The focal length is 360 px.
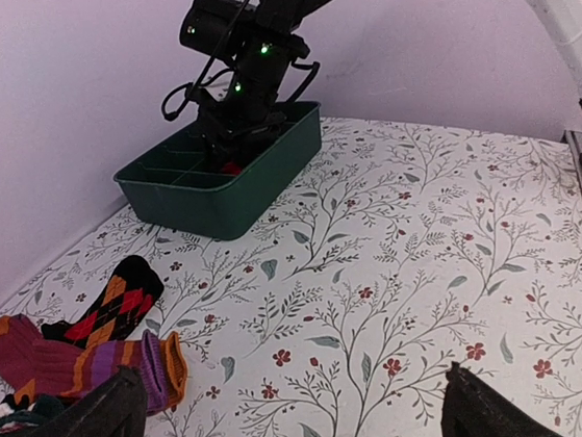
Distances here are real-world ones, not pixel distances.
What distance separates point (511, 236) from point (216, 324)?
1.122 feet

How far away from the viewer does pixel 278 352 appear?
0.994 feet

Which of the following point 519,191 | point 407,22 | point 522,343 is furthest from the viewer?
point 407,22

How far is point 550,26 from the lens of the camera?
10.86 inches

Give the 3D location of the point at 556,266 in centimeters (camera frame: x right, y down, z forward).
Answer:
(28.4, 5.3, 30.4)

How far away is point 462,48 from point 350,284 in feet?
1.739

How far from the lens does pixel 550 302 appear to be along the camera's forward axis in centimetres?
27.3

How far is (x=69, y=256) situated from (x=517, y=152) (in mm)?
761

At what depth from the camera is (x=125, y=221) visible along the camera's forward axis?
21.81 inches

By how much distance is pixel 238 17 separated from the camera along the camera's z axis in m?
0.324

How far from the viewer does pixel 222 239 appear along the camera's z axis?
0.458 meters

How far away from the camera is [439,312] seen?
301 mm

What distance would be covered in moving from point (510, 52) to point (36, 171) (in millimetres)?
865

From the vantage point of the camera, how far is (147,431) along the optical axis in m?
0.250

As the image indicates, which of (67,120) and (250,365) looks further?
(67,120)

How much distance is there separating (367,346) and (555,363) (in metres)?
0.170

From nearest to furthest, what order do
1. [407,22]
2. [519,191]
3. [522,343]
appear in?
1. [522,343]
2. [519,191]
3. [407,22]

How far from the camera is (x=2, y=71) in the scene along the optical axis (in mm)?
380

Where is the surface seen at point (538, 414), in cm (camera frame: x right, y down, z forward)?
(18.8, 15.0, 19.6)

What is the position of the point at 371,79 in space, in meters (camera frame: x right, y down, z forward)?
(0.176, -0.305, 0.724)

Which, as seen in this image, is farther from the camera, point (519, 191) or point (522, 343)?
point (519, 191)

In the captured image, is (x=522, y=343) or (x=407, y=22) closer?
(x=522, y=343)

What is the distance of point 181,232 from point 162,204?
0.058 meters
